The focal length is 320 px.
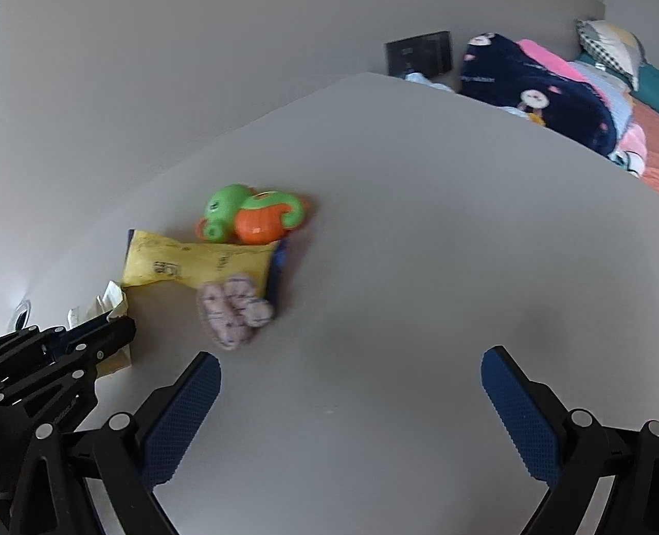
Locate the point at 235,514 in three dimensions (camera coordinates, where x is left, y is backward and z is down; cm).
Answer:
(4.6, -10.9, 11.5)

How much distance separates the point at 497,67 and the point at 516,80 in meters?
0.042

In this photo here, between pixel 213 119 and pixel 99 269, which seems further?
pixel 213 119

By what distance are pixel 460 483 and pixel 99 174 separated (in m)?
0.392

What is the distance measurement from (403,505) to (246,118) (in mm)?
392

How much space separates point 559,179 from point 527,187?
0.126 ft

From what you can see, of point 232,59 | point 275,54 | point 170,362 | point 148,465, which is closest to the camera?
point 148,465

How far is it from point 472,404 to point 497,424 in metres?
0.016

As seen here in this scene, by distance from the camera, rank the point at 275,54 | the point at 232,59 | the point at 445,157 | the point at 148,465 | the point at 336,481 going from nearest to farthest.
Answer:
the point at 148,465, the point at 336,481, the point at 445,157, the point at 232,59, the point at 275,54

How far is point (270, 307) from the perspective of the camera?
17.0cm

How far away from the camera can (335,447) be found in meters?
0.125

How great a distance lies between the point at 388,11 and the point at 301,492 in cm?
54.6

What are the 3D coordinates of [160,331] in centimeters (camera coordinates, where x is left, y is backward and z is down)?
(11.0, -18.2, 4.1)

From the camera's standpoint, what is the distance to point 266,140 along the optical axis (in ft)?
1.006

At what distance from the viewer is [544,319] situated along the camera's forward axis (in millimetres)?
139

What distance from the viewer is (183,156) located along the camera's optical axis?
32.1 cm

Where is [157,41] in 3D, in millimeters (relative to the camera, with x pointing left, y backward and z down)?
(179, -222, -226)

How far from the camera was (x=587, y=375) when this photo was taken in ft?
0.372

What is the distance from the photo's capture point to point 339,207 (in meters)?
0.219

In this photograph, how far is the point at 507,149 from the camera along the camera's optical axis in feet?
0.758

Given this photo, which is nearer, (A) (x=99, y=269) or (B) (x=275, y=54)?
(A) (x=99, y=269)

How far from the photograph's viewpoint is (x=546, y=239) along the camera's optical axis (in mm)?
168
